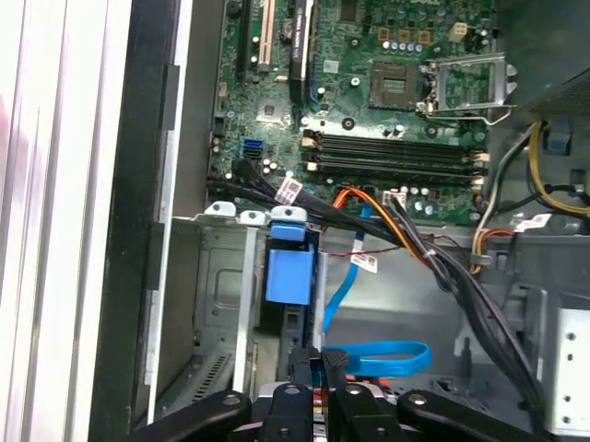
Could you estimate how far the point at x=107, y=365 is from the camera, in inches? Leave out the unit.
6

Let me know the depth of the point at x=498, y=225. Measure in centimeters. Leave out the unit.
33

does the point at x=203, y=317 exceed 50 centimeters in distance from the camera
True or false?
False.

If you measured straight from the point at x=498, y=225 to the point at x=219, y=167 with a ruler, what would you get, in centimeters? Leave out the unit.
26

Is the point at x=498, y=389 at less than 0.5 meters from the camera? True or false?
True.

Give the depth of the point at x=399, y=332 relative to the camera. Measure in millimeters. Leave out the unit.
338

